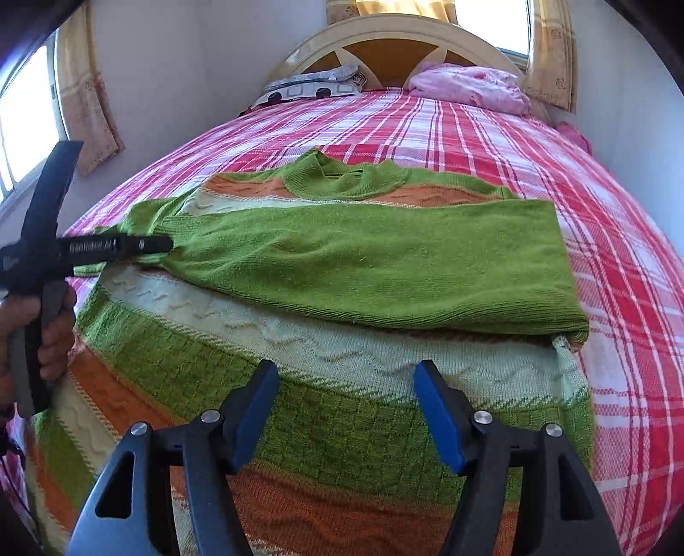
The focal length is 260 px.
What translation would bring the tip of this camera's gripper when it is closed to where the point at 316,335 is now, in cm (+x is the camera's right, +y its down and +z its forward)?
(-1.6, -1.5, 0.4)

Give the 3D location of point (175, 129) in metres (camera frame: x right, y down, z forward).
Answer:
(-1.187, -1.144, 1.272)

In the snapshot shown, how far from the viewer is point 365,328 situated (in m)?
0.14

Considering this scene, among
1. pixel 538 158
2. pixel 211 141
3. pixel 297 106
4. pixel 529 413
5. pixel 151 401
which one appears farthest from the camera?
pixel 297 106

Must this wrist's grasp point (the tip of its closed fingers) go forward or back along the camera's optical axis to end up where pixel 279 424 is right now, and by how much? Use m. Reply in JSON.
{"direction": "back", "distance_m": 0.027}

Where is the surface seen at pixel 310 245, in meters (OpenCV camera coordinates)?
(-0.024, -0.034, 0.181)

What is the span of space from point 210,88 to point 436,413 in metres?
2.40

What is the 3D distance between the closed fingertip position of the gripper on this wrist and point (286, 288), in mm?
60

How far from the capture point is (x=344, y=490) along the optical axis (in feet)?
0.27

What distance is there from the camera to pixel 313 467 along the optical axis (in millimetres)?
89

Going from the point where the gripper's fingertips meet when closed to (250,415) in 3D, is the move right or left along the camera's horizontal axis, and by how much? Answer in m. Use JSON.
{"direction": "left", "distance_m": 0.032}

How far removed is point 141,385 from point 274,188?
0.23 m

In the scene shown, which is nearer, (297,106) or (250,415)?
(250,415)

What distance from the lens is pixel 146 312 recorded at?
0.16 metres

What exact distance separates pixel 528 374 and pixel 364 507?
9.7 centimetres

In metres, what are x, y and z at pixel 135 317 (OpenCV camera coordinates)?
(-0.163, 0.018, 0.156)

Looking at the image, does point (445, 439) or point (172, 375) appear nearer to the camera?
point (445, 439)

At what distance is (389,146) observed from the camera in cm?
34.6

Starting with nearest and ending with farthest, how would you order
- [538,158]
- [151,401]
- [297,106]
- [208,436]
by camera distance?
1. [208,436]
2. [151,401]
3. [538,158]
4. [297,106]

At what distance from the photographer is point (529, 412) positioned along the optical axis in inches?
3.50

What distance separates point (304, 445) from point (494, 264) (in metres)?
0.15

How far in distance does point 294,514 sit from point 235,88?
2270 millimetres

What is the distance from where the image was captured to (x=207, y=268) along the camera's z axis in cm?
17.8

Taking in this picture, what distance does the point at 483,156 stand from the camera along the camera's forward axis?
0.32 meters

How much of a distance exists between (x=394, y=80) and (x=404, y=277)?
165.9 centimetres

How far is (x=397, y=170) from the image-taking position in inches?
10.56

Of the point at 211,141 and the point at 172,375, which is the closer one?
the point at 172,375
